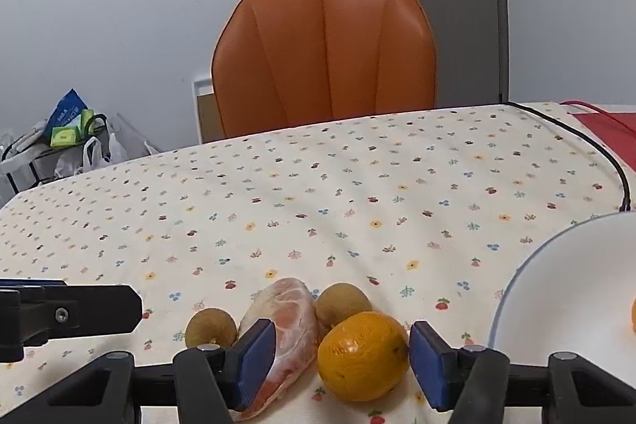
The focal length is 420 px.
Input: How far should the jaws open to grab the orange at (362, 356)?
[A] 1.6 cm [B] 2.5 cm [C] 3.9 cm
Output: C
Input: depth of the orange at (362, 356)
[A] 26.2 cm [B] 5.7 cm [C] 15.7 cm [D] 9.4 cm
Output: C
